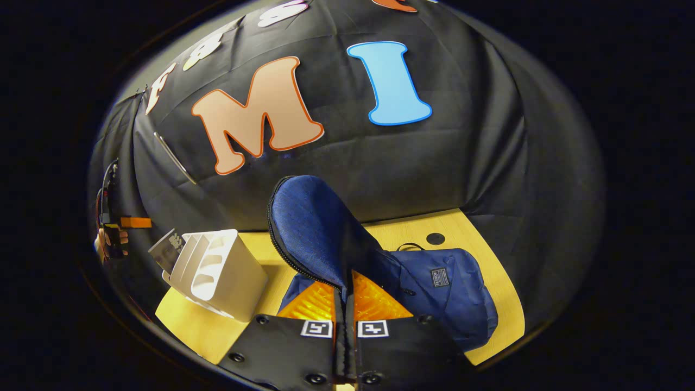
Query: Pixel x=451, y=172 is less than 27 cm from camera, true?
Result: no
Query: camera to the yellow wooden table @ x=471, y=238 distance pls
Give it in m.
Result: about 0.399 m
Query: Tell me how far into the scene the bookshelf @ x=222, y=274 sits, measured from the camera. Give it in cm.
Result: about 25.8 cm
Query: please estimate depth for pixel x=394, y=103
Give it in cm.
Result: about 34.2 cm
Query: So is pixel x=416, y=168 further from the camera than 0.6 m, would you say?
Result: no
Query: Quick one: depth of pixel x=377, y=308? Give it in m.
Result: about 0.085 m
